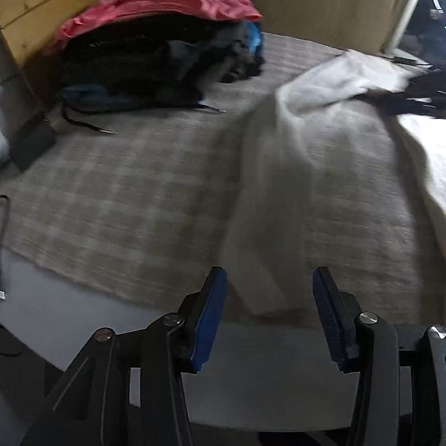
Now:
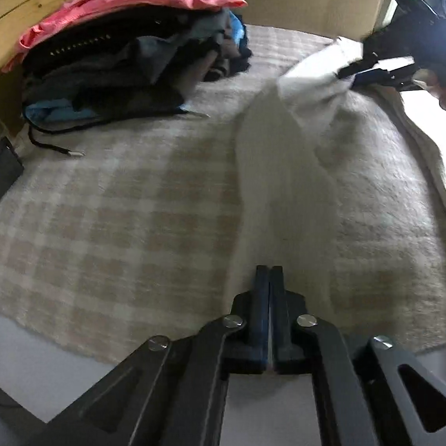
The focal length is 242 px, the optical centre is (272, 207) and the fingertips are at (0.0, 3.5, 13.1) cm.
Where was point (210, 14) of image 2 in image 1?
[230, 25]
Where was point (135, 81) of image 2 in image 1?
[164, 77]
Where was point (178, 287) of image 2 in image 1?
[182, 244]
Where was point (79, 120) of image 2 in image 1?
[111, 104]
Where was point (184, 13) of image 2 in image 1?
[208, 23]
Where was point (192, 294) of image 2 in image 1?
[194, 249]
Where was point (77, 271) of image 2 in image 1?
[101, 223]
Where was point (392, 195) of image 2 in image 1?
[374, 188]
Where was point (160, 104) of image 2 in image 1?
[182, 98]
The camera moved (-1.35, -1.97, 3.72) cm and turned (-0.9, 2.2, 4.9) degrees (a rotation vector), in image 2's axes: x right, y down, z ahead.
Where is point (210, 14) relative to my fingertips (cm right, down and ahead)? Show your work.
Same point in image 1: (230, 25)
Lens distortion: too large to triangulate
Depth ≈ 16.4 cm
Right of the camera ≈ -5.7 cm
Down from the camera ≈ -17.7 cm
Offset = (right, down, depth) − fingertips = (-5.7, -17.7, 16.4) − (0.0, 3.5, 13.1) = (-5.7, -21.2, 3.3) cm
If I closed now, would that point be between the fingertips? no
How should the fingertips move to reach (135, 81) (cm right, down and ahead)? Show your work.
Same point in image 1: (164, 77)
Lens distortion: too large to triangulate
Depth ≈ 16.1 cm
Right of the camera ≈ -11.6 cm
Down from the camera ≈ -10.7 cm
Offset = (right, down, depth) − fingertips = (-11.6, -10.7, 16.1) − (0.0, 3.5, 13.1) = (-11.6, -14.2, 3.0) cm
If I closed now, would that point be between the fingertips? no
